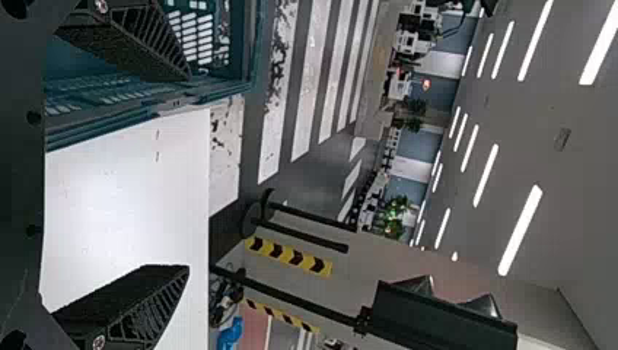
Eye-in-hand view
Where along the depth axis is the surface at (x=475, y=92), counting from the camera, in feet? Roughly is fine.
29 feet.

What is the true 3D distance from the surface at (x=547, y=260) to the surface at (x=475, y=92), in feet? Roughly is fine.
Roughly 24 feet.

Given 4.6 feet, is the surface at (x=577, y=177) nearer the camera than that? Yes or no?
No

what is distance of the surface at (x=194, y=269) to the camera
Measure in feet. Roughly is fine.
Roughly 2 feet.

